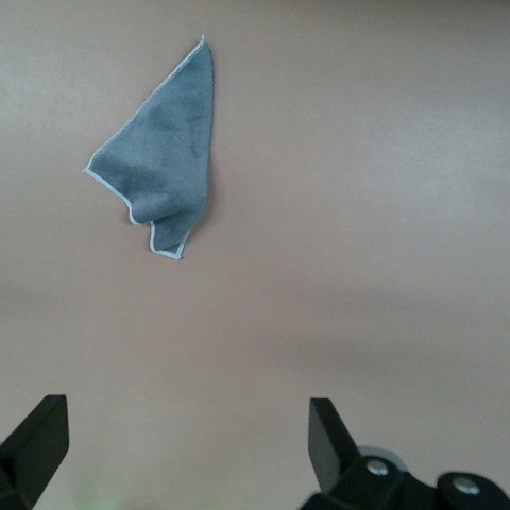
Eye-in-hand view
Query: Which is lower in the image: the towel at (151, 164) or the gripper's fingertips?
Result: The gripper's fingertips.
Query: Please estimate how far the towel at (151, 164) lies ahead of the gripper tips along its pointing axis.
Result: ~390 millimetres.
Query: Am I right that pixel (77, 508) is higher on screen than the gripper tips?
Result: No.
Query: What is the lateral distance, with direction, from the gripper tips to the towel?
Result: 74 millimetres to the left.
